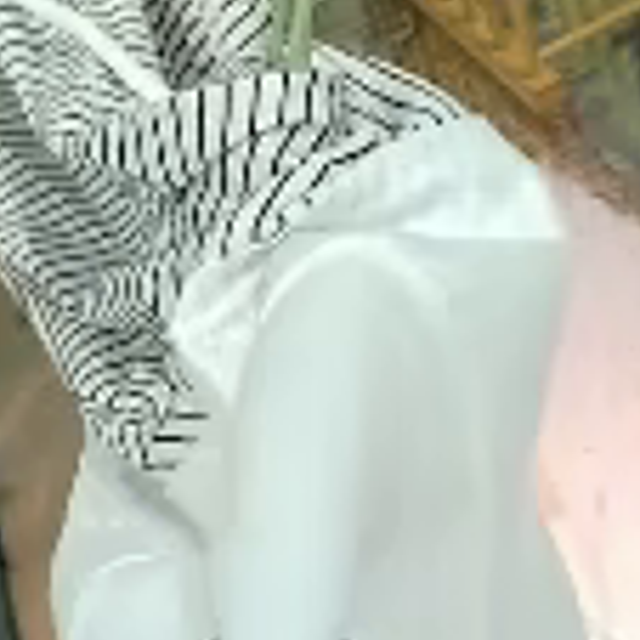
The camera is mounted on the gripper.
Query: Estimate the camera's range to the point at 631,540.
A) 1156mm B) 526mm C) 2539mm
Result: B) 526mm
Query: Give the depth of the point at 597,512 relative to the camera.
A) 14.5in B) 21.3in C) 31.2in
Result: B) 21.3in
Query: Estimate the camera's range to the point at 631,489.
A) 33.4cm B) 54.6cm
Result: B) 54.6cm
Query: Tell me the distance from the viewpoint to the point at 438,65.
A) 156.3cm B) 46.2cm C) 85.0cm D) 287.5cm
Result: C) 85.0cm
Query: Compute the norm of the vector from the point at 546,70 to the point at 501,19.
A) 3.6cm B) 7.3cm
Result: B) 7.3cm
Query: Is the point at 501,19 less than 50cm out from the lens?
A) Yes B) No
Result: B) No
